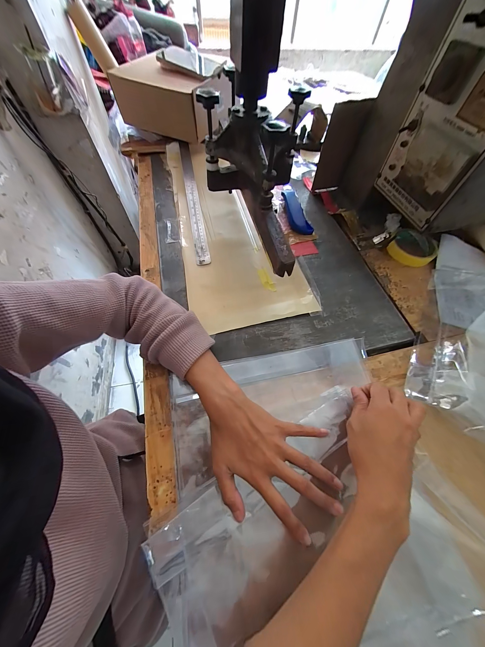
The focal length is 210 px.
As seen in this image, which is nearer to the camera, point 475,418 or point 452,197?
point 475,418

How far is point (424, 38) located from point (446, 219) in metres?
0.253

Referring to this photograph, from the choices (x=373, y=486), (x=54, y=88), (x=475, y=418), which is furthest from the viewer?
(x=54, y=88)

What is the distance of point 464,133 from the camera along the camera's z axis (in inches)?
10.83

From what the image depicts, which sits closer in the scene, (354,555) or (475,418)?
(354,555)

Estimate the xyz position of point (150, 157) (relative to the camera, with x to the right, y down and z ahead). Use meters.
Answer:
(-0.259, -0.466, 0.592)

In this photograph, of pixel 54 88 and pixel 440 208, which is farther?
pixel 54 88

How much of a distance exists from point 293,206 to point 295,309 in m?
0.268

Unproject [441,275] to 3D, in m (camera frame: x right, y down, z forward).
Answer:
(0.372, -0.089, 0.395)

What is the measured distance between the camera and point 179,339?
0.269m

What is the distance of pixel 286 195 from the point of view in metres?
0.496

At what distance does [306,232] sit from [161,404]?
0.428 m

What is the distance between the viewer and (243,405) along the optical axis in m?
0.247

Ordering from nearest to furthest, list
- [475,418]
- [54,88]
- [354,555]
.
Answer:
[354,555] < [475,418] < [54,88]

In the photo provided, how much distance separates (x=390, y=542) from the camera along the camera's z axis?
0.168m

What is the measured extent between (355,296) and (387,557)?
332 millimetres

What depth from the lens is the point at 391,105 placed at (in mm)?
376

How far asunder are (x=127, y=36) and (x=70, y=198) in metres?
0.969

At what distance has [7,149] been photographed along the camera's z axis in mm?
694

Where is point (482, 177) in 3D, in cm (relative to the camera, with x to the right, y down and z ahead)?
(32.6, -19.8, 28.7)

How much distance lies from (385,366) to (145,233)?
51.0 cm

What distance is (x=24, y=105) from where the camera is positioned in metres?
0.761

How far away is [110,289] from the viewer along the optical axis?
27.0 cm
